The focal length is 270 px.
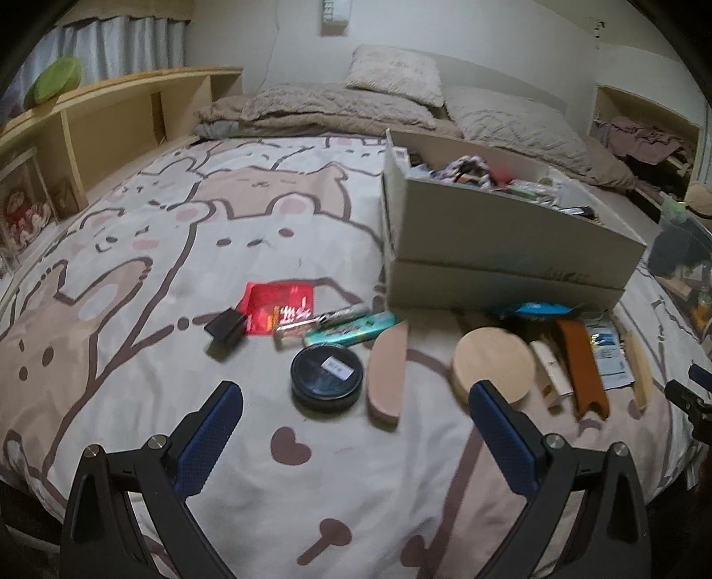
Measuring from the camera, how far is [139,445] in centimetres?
12.3

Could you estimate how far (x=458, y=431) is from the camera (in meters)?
0.157

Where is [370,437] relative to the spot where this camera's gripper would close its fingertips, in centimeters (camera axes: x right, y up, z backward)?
(1.1, -4.7, -2.5)

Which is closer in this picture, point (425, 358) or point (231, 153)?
point (425, 358)

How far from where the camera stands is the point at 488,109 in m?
0.753

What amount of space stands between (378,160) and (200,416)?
643 mm

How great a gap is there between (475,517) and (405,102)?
3.613ft

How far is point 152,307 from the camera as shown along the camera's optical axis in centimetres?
21.3

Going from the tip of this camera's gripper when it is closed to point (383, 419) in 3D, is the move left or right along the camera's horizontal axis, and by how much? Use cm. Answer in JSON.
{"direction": "right", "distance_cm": 1.9}

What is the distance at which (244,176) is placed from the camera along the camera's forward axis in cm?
48.2

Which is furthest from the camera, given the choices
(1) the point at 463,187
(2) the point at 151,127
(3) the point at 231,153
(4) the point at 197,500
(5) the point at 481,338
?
(2) the point at 151,127

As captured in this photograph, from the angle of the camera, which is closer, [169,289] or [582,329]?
[582,329]

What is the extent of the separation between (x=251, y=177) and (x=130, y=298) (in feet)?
1.210

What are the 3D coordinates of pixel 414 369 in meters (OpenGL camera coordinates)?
(0.045, -0.047, -0.193)

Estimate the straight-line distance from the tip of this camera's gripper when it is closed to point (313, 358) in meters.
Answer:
0.057

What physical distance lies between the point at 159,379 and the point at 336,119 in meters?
0.877

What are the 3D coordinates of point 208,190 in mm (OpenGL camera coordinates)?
(-270, 216, -429)

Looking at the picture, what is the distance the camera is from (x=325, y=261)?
11.43 inches

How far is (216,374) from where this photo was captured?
17.6 cm

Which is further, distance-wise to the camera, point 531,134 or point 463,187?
point 531,134

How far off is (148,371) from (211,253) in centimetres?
16.5

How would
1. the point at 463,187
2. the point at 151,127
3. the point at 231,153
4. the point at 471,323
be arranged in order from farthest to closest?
the point at 151,127 → the point at 231,153 → the point at 471,323 → the point at 463,187

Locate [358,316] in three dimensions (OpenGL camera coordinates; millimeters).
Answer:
(4, -9, -224)

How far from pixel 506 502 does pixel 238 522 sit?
0.160 metres

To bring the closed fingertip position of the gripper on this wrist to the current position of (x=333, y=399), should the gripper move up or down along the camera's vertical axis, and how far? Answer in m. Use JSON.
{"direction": "down", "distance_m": 0.022}

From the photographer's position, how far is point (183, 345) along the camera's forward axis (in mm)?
189

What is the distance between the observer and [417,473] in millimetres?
138
